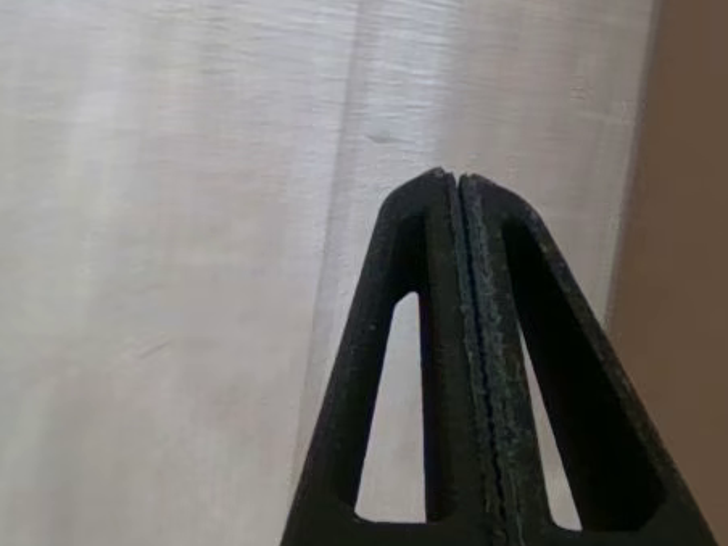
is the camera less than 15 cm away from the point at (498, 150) No.
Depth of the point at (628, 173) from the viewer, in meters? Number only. 0.270
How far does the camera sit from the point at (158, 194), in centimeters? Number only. 23.3
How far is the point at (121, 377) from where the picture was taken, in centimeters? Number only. 24.1
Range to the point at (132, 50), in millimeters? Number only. 223
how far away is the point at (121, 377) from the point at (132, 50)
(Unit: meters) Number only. 0.074
